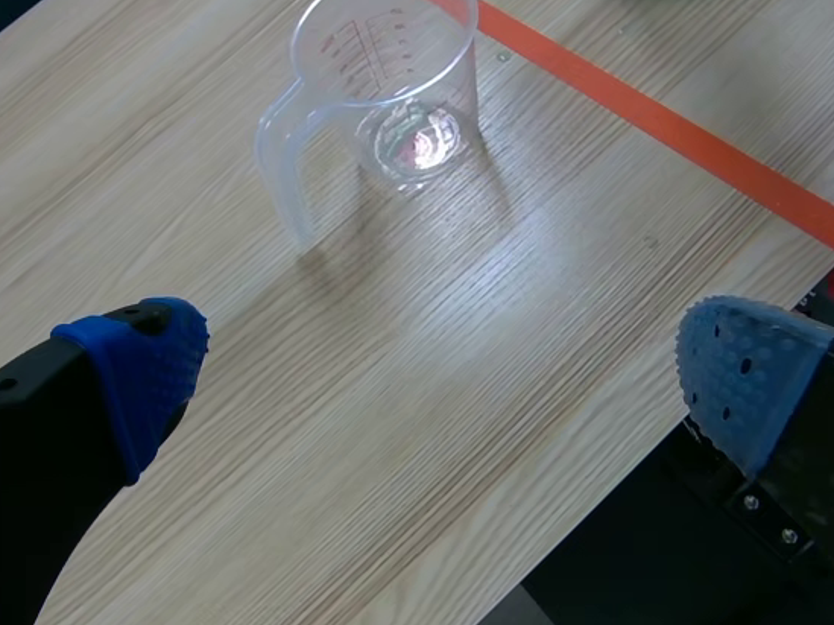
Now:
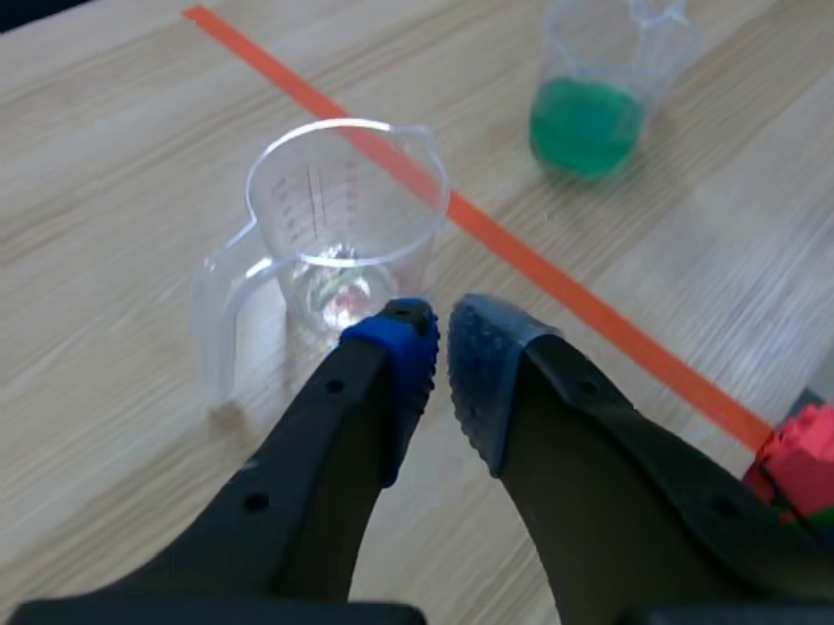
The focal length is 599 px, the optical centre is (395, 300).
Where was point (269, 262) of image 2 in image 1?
[315, 113]
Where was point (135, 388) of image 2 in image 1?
[239, 244]
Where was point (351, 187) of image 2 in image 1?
[401, 33]
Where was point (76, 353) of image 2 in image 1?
[193, 220]
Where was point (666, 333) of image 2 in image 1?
[749, 138]
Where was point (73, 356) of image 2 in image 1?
[191, 223]
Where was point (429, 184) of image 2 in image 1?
[465, 14]
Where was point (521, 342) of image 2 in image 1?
on the gripper
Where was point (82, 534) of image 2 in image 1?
[210, 358]
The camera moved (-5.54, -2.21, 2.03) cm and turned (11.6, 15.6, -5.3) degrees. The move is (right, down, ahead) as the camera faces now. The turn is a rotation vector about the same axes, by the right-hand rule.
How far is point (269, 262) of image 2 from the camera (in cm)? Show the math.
Match in image 1: (315, 113)
Lens distortion: small
Corrected for the turn = (315, 113) rotated by (-11.6, -15.6, 5.3) degrees = (159, 217)
Disparity in x = 159 - 269 = -110 px
Pixels from centre = 159 - 395 = -236 px
Depth = (focal length * move right - pixels from centre * move ahead) / disparity = (599 * (-5.54) - (-236) * 2.03) / (-110) = (-3318.46 - (-479.08)) / (-110) = -2839.38 / (-110) = 25.8 cm
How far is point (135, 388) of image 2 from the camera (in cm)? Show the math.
Match in image 1: (239, 244)
Lens distortion: small
Corrected for the turn = (239, 244) rotated by (-11.6, -15.6, 5.3) degrees = (47, 343)
Disparity in x = 47 - 135 = -88 px
Pixels from centre = 47 - 395 = -348 px
Depth = (focal length * move right - pixels from centre * move ahead) / disparity = (599 * (-5.54) - (-348) * 2.03) / (-88) = (-3318.46 - (-706.44)) / (-88) = -2612.02 / (-88) = 29.7 cm
